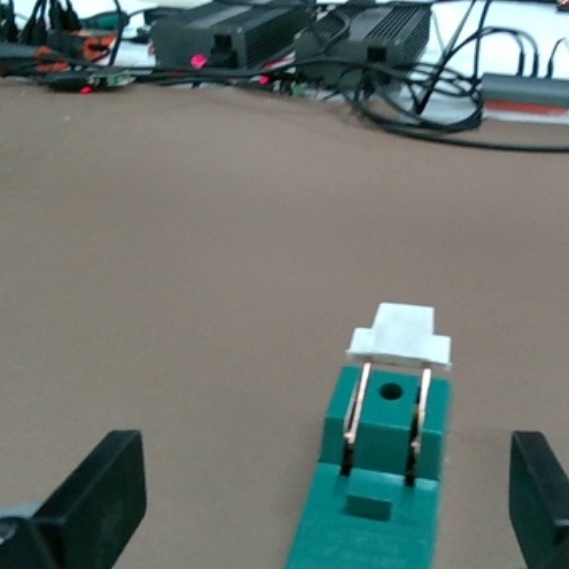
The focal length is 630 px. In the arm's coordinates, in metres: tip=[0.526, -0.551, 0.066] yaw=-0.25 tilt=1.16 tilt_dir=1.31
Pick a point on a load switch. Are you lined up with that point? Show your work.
Load switch: at (378, 491)
Spot straight below the gripper: (341, 565)
Offset right in the image: about 0.011 m
Offset up in the image: about 0.021 m
Image right, in the arm's axes = (cos(yaw), sin(yaw)) = (cos(-0.25), sin(-0.25)) = (0.969, -0.247)
Image up, in the arm's axes = (-sin(yaw), cos(yaw)) = (0.247, 0.969)
Move = offset right * image right + offset up * image up = 0.011 * (0.969, -0.247) + 0.021 * (0.247, 0.969) = (0.016, 0.018) m
Target = tip + move = (0.526, -0.551) + (0.016, 0.018) = (0.542, -0.533) m
Length of the move = sqrt(0.016^2 + 0.018^2) = 0.024 m
Lined up (within 0.02 m)? 0.024 >= 0.02, so no
